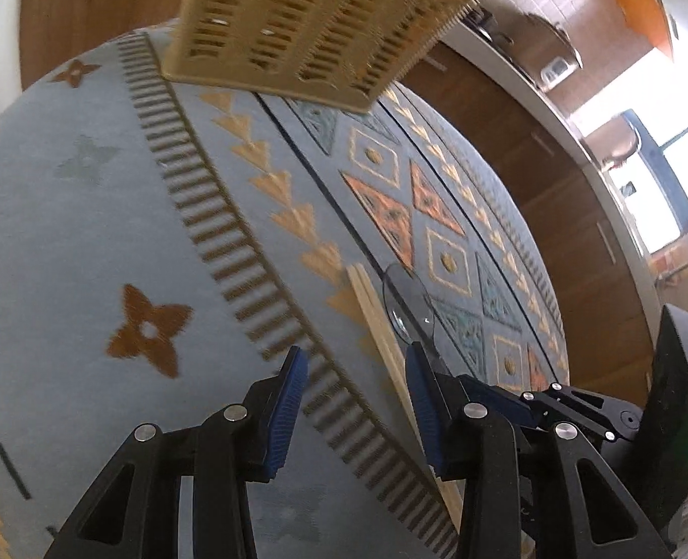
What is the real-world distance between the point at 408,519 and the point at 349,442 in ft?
0.21

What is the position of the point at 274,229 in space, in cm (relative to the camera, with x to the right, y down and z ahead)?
(-3.8, -2.7, 16.5)

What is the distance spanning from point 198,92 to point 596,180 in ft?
3.58

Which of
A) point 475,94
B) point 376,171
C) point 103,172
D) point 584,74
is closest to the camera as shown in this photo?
point 103,172

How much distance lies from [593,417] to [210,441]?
0.20 m

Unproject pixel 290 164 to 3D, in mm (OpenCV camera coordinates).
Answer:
(-35, -74, 188)

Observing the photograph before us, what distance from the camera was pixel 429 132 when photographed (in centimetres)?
30.4

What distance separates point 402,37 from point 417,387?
0.23 metres

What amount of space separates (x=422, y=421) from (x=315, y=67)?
233 millimetres

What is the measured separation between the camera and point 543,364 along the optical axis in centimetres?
26.0

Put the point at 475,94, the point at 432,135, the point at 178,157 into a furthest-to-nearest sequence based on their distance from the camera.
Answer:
1. the point at 475,94
2. the point at 432,135
3. the point at 178,157

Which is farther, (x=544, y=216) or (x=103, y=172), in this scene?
(x=544, y=216)

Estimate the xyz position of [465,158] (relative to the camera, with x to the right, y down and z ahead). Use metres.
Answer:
(0.142, -0.143, 0.325)

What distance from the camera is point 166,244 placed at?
131 mm

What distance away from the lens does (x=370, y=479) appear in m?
0.14

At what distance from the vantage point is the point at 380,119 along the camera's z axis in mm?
263

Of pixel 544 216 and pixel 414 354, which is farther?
pixel 544 216

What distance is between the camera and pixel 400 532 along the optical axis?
12.9 centimetres

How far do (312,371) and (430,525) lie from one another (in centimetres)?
12.3

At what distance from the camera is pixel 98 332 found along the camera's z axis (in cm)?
10.1

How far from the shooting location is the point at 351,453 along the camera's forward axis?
0.14m

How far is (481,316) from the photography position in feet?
0.75

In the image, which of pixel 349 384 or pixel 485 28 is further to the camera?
pixel 485 28
